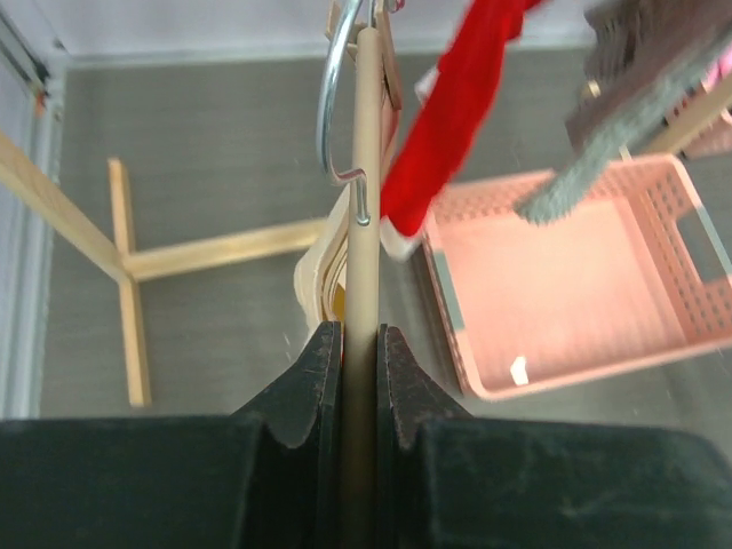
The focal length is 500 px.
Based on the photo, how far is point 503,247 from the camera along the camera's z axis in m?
0.571

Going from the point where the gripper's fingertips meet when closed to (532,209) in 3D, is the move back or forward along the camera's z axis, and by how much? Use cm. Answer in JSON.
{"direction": "forward", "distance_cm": 16.6}

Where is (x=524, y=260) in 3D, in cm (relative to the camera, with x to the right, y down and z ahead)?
(18.1, -1.6, 56.7)

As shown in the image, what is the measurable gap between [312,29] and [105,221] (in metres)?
0.354

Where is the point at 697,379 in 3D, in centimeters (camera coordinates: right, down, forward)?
(36.4, 11.5, 54.0)

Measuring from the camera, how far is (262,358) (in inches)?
20.00

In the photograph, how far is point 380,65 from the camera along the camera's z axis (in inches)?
7.50

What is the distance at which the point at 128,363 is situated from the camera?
1.552ft

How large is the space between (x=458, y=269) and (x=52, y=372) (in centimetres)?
43.5

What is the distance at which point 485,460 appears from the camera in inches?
1.28

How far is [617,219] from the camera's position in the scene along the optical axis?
1.957 feet

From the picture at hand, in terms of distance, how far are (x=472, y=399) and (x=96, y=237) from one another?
39.2 centimetres

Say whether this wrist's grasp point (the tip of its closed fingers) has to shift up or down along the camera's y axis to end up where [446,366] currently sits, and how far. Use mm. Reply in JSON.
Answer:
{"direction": "down", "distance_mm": 78}

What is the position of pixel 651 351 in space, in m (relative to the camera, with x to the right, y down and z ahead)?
(0.315, 0.085, 0.543)

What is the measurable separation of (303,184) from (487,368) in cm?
29.4

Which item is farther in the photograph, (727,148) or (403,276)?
(727,148)

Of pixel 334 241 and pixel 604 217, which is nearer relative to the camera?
pixel 334 241

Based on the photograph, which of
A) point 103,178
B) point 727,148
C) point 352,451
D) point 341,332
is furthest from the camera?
point 727,148

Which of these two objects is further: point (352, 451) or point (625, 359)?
point (625, 359)

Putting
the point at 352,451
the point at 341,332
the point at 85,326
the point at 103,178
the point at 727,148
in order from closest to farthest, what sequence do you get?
the point at 352,451, the point at 341,332, the point at 85,326, the point at 103,178, the point at 727,148

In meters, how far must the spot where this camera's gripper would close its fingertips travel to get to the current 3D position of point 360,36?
0.121

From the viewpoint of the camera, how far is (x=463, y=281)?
55.3 centimetres

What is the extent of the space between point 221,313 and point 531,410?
0.340 meters

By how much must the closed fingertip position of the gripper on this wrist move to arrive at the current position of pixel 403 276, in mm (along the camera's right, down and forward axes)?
(45, -17, 402)

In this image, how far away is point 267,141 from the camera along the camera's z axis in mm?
597

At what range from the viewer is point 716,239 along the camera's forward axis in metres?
0.504

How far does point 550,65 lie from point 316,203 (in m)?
0.384
